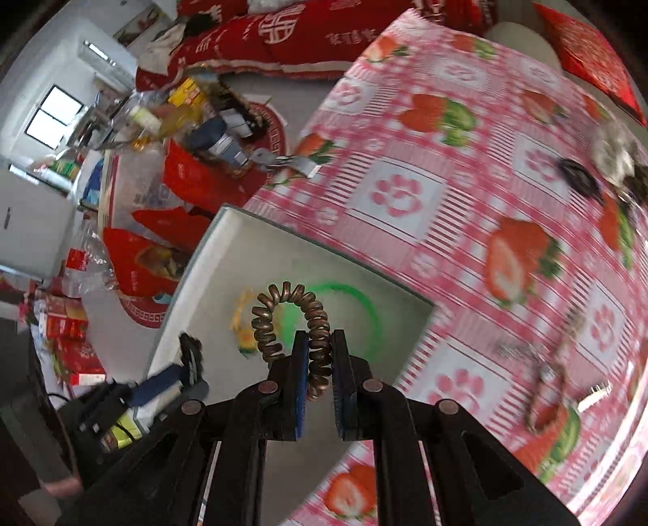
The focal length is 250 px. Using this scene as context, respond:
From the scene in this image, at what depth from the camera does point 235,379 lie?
20.6cm

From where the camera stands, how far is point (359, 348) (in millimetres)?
178

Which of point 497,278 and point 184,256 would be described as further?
point 184,256

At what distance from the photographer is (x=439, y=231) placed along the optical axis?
0.184 metres

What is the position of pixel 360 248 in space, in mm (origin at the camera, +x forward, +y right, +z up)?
(203, 36, 23)

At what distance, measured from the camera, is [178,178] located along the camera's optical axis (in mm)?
355

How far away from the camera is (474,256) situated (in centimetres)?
17.0

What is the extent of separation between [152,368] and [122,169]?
574 mm

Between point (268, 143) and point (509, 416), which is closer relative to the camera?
point (509, 416)

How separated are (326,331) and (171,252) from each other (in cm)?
47.3

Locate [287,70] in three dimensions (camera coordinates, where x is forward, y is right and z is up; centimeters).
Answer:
(93.1, -15.2, 104.1)

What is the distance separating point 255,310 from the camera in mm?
125

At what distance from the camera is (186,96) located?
46.4cm

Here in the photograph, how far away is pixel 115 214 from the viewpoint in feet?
1.599

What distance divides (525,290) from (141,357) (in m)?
1.395

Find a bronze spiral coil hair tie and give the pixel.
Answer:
(298,320)

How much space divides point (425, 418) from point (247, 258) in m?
0.207
